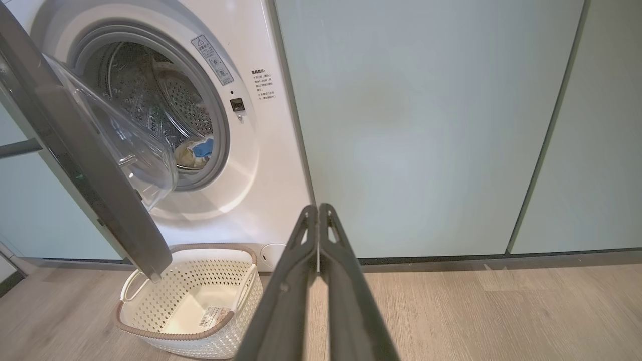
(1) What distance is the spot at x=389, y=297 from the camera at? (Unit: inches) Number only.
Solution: 22.9
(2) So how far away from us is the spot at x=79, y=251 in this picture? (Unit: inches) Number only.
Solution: 29.5
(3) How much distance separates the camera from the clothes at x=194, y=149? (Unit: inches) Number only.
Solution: 25.6
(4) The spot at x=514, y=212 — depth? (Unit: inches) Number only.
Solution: 18.9
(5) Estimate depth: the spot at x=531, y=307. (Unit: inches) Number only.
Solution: 20.0
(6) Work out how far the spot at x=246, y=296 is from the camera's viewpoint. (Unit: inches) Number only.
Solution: 19.2
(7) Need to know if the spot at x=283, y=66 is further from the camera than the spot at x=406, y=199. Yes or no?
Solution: no
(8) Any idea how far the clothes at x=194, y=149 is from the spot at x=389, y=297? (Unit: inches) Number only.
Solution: 24.5
